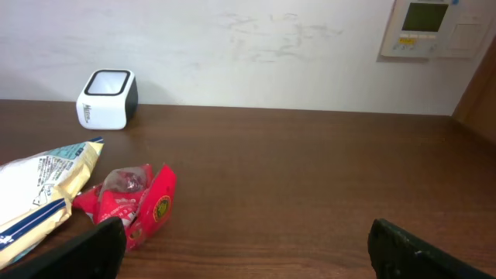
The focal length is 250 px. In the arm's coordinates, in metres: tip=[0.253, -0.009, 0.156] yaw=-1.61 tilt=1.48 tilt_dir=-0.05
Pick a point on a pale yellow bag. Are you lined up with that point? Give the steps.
Pale yellow bag: at (43, 178)
Spot straight below the gripper: below the picture
Offset right in the picture ≈ -0.223 m
Offset up in the picture ≈ 0.155 m
Picture right, in the arm's axes = (cos(yaw), sin(yaw)) = (cos(-1.61), sin(-1.61)) = (-0.039, -0.999)
Picture up, in the arm's axes = (-sin(yaw), cos(yaw)) = (0.999, -0.039)
Move = offset right × picture right + offset up × picture up = -0.223 × (-0.039, -0.999) + 0.155 × (0.999, -0.039) = (0.164, 0.217) m
New position = tip + move = (0.253, -0.009) + (0.164, 0.217) = (0.417, 0.208) m
Length of the move = √(0.164² + 0.217²) = 0.272 m
Lined up (within 0.02 m)? 0.272 ≥ 0.02, so no
